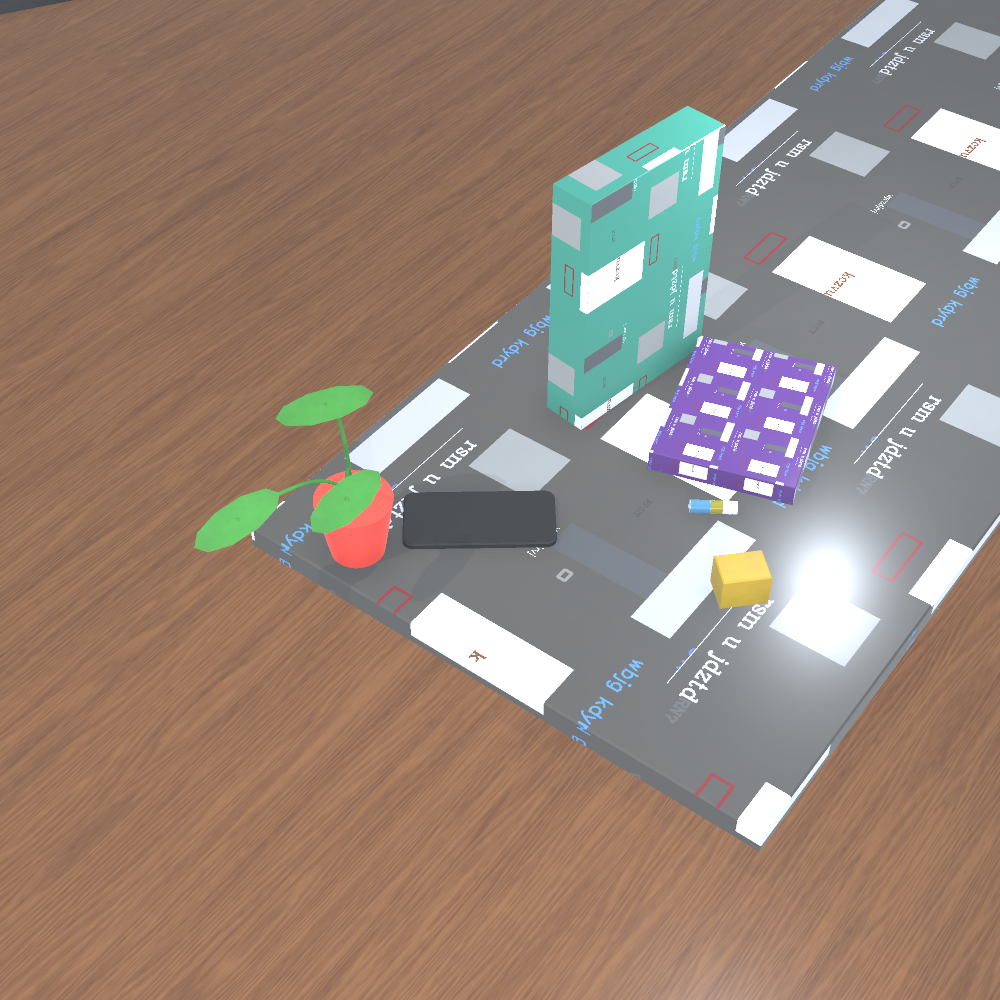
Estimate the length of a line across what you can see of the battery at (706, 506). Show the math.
Physical size ≈ 5.1 cm
Edges: (688, 506), (737, 507)
Size in the image = sqrt((737 - 688)^2 + (507 - 506)^2) = 49 px
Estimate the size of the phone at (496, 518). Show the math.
Physical size ≈ 15.8 cm
Edges: (403, 520), (555, 518)
Size in the image = sqrt((555 - 403)^2 + (520 - 518)^2) = 152 px
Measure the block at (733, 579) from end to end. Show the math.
Physical size ≈ 5.8 cm
Edges: (711, 582), (771, 575)
Size in the image = sqrt((771 - 711)^2 + (582 - 575)^2) = 60 px
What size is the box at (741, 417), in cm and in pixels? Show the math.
Physical size ≈ 15.9 cm
Edges: (672, 400), (815, 436)
Size in the image = sqrt((815 - 672)^2 + (436 - 400)^2) = 147 px
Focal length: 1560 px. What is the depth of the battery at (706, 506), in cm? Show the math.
Distance from the camera = focal length * physical size / size in the image = 1560 * 5.1 / 49 = 162.4 cm
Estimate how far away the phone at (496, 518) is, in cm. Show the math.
Distance from the camera = focal length * physical size / size in the image = 1560 * 15.8 / 152 = 162.2 cm
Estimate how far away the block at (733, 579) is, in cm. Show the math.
Distance from the camera = focal length * physical size / size in the image = 1560 * 5.8 / 60 = 150.8 cm
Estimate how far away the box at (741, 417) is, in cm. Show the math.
Distance from the camera = focal length * physical size / size in the image = 1560 * 15.9 / 147 = 168.7 cm
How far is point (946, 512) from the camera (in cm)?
164.2
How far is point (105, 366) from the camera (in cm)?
295.0
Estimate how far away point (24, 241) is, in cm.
322.5
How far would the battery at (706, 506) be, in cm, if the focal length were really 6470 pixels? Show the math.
Distance from the camera = focal length * physical size / size in the image = 6470 * 5.1 / 49 = 673.4 cm
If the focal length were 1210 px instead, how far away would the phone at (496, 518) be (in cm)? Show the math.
Distance from the camera = focal length * physical size / size in the image = 1210 * 15.8 / 152 = 125.8 cm
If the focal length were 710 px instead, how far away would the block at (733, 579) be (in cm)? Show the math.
Distance from the camera = focal length * physical size / size in the image = 710 * 5.8 / 60 = 68.6 cm
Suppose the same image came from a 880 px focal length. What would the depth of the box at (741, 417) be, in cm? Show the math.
Distance from the camera = focal length * physical size / size in the image = 880 * 15.9 / 147 = 95.2 cm
